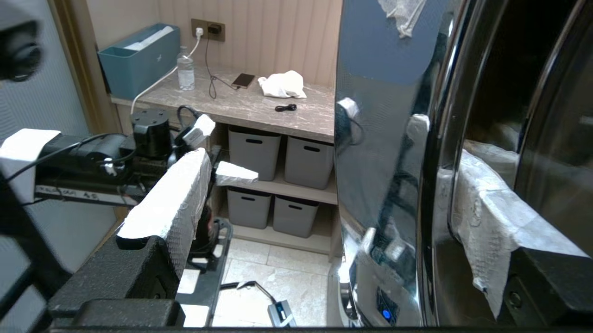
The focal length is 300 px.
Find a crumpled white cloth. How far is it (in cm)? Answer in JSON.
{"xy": [283, 85], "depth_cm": 145.1}
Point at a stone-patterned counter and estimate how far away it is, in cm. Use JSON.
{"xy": [259, 110], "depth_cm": 132.2}
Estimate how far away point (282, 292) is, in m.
1.612
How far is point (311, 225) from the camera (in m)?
1.782
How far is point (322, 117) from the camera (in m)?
1.358
